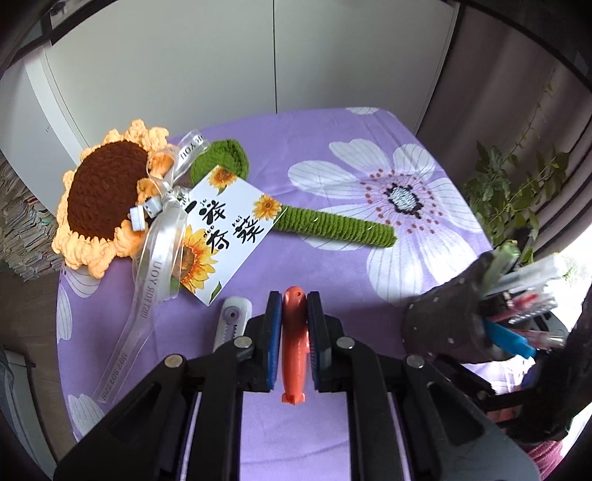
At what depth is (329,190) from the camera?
0.25 metres

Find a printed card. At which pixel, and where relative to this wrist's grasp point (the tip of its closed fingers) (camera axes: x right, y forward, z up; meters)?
(225, 229), offset (-0.061, 0.058, 0.045)

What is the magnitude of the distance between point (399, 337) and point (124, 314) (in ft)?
0.87

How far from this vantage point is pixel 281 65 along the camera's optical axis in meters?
0.41

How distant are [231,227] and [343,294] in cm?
11.4

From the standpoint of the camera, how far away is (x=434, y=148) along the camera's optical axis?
2.304ft

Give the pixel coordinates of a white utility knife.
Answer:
[232, 323]

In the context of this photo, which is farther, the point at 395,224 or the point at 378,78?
the point at 378,78

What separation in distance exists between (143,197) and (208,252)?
0.307 ft

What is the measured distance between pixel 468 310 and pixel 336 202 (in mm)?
172

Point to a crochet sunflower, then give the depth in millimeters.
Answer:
(107,195), 164 millimeters

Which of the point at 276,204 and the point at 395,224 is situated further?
the point at 395,224

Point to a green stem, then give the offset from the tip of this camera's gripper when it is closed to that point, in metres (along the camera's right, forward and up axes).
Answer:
(333, 224), offset (0.032, 0.071, 0.051)

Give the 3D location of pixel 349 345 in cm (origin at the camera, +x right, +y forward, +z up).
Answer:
(2.0, 7.7, -3.8)

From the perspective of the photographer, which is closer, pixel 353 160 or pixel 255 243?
pixel 255 243

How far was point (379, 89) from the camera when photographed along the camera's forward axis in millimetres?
521

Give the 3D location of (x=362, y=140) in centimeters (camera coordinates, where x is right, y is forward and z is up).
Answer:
(9.5, 30.0, 14.9)

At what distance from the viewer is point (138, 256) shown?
0.15m

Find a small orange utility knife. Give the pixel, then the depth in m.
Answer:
(293, 348), 0.112 m

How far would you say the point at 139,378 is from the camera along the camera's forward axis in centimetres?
14.3

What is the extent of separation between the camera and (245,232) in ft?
0.62

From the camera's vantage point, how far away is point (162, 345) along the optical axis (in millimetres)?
163
